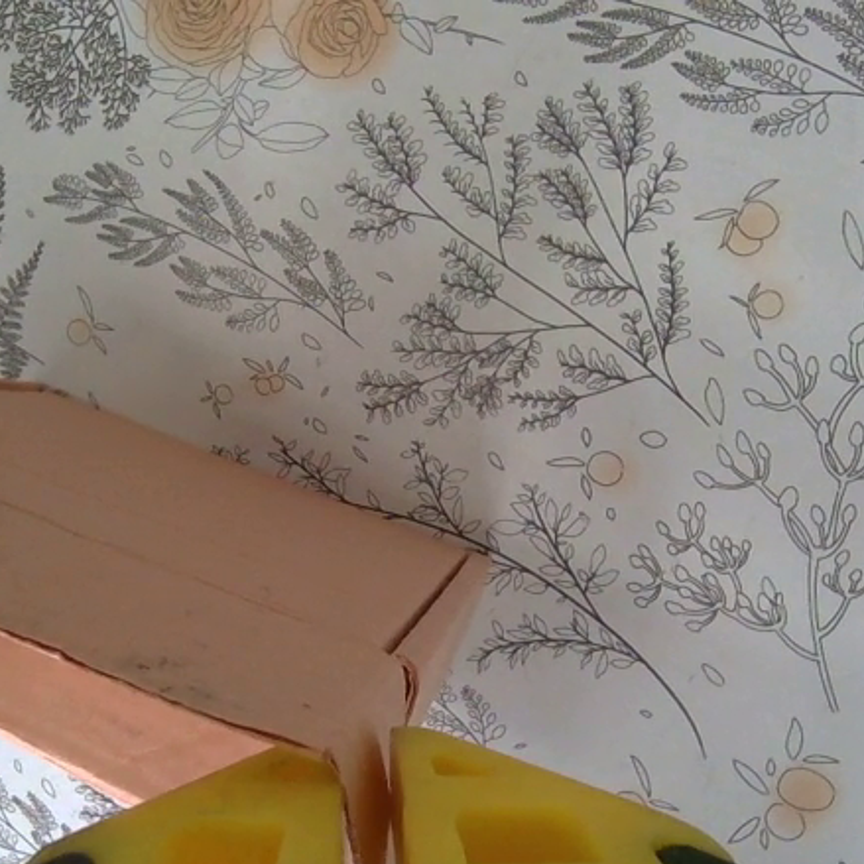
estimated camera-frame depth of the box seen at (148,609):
0.108 m
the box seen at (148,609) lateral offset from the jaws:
0.031 m to the left
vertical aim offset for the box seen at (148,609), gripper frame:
0.008 m up
